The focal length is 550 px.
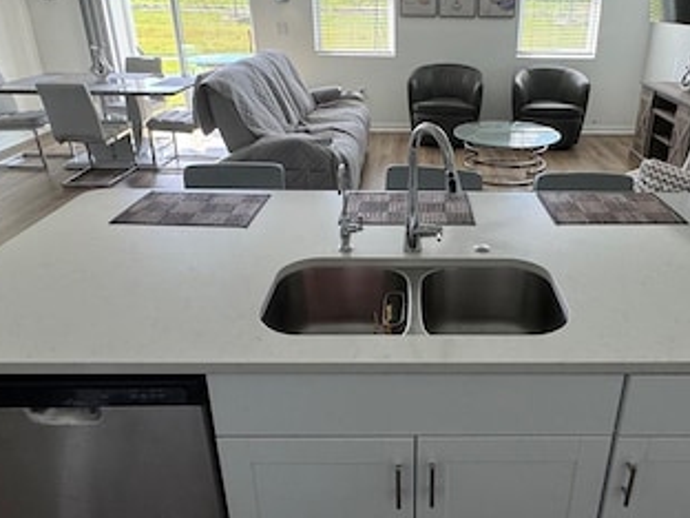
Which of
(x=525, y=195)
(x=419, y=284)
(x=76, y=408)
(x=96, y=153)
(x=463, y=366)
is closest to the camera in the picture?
(x=463, y=366)

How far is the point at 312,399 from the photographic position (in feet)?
3.73

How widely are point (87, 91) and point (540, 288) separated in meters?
4.01

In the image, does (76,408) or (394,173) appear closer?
(76,408)

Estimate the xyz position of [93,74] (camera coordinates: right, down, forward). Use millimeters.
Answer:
(-2149, -1648, 5171)

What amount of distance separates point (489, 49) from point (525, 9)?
545mm

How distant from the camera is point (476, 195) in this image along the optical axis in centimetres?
183

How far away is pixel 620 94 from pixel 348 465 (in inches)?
231

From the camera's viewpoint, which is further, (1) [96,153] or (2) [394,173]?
(1) [96,153]

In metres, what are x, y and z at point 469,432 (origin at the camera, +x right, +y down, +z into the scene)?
(0.27, 0.36, 1.14)

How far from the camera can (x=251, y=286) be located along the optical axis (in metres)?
1.36

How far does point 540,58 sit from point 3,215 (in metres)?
5.05

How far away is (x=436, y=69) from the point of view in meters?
5.61

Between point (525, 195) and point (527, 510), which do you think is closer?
point (527, 510)

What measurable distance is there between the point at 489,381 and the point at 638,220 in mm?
873

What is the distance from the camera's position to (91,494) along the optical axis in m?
1.34

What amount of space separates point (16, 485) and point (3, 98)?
504cm

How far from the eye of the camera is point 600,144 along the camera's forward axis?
5.47 m

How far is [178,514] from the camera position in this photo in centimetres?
134

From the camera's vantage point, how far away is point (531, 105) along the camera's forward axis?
5.22 metres

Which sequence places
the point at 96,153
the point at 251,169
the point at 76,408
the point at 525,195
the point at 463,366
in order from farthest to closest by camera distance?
the point at 96,153, the point at 251,169, the point at 525,195, the point at 76,408, the point at 463,366

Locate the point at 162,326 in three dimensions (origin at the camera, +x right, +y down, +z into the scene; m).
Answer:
(-0.36, 0.13, 1.22)

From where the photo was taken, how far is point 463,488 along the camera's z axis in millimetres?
1223
